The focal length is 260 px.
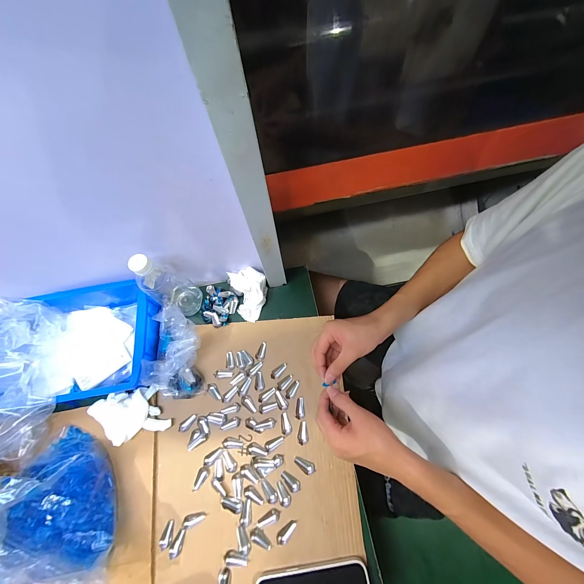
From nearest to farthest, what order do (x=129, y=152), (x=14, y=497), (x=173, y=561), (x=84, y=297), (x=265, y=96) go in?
(x=129, y=152) → (x=14, y=497) → (x=173, y=561) → (x=84, y=297) → (x=265, y=96)

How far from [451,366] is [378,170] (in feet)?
1.047

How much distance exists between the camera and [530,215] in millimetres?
298

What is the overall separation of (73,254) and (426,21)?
0.693m

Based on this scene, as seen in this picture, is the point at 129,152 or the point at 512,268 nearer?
the point at 512,268

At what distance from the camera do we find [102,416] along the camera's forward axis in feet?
1.566

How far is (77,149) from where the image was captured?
288mm

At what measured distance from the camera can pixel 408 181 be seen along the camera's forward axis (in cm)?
46.7

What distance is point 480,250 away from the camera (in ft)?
1.303

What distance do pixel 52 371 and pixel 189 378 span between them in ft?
0.918

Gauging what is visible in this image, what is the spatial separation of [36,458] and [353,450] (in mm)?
525

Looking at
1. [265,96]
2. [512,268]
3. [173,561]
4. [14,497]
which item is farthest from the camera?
[265,96]

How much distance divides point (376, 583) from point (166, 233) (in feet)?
2.019

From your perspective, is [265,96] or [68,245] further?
[265,96]

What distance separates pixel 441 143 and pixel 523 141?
0.481ft

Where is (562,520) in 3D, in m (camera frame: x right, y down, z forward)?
(0.220, 0.186, 0.212)

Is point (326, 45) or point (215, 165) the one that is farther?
point (326, 45)

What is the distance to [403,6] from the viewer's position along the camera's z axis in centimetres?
40.7

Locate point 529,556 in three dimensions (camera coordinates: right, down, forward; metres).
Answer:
(0.254, 0.284, 0.279)

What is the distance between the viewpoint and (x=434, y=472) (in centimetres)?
31.9

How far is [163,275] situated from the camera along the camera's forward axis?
0.519m

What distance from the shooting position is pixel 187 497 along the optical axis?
435 millimetres

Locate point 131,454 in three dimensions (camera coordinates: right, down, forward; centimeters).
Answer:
(-28.8, 29.1, 46.7)
